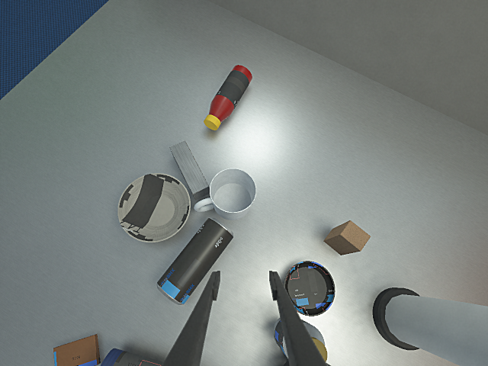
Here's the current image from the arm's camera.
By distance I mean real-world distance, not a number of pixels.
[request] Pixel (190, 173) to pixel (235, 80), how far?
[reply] 0.21 m
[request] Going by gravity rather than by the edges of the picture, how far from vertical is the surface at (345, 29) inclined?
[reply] 0°
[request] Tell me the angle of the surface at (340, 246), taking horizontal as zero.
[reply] 90°
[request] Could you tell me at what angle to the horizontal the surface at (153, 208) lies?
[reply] 0°
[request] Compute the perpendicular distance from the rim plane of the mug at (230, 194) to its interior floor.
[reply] 0.07 m
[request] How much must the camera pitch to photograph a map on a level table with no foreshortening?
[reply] 20°
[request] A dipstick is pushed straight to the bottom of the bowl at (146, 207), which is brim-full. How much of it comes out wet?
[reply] 0.03 m
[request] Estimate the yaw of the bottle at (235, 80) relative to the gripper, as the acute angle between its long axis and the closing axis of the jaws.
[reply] 64°
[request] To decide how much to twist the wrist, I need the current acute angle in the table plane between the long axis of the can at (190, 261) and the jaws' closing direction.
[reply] 54°
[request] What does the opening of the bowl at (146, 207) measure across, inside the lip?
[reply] 0.11 m
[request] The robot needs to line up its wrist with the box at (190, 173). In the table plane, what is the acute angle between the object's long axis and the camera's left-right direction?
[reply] 61°
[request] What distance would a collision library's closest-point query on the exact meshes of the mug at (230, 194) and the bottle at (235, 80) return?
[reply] 0.10 m
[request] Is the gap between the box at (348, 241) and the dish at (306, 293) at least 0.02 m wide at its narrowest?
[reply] yes
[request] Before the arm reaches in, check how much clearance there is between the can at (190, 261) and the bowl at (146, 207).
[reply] 0.02 m
